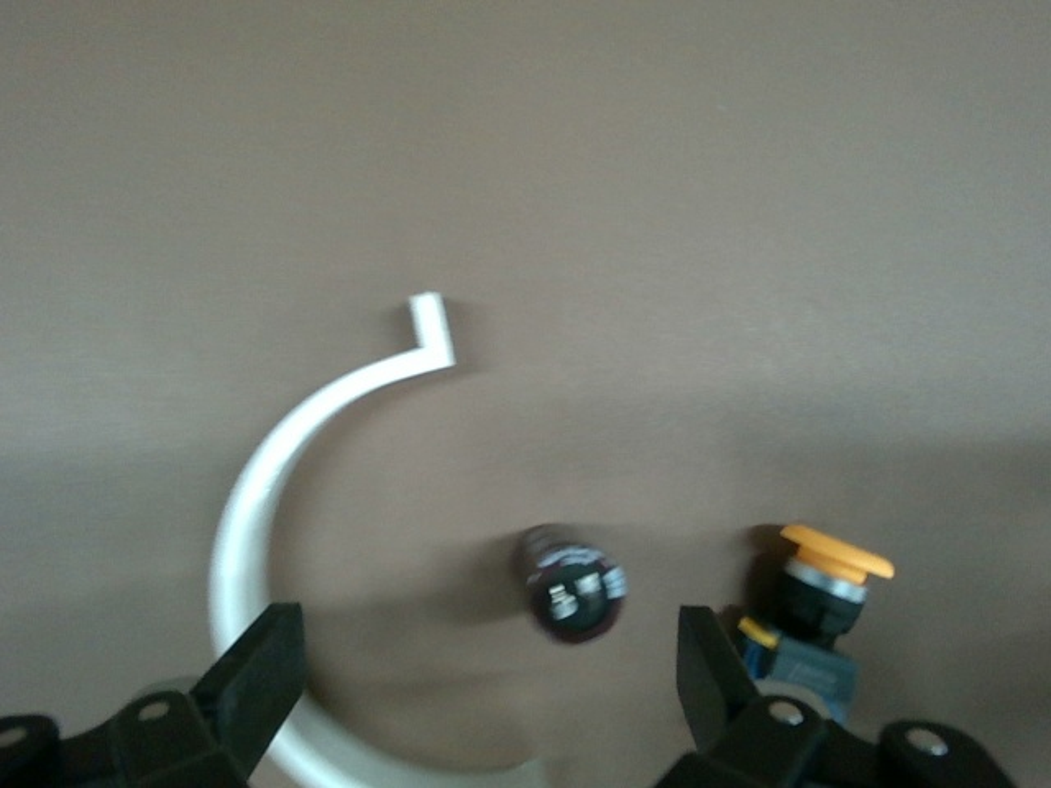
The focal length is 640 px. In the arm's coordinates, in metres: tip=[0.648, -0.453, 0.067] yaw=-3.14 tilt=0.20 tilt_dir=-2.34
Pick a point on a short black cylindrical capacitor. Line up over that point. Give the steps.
Short black cylindrical capacitor: pixel (575, 583)
Where the gripper would land: (477, 584)
Error right in the image ≈ 0.026 m
Error up in the image ≈ 0.009 m
Image right, in the arm's axes = (cos(yaw), sin(yaw)) = (cos(-3.14), sin(-3.14)) = (-1.000, -0.002)
Image up, in the arm's axes = (-sin(yaw), cos(yaw)) = (0.002, -1.000)
Move = error right × image right + error up × image up = 0.026 × (-1.000, -0.002) + 0.009 × (0.002, -1.000) = (-0.026, -0.009) m
Goal = tip + move = (0.648, -0.453) + (-0.026, -0.009) = (0.622, -0.462) m
Length of the move = √((-0.026)² + (-0.009)²) = 0.028 m
Lined up before the move (within 0.02 m)? 0.028 ≥ 0.02, so no
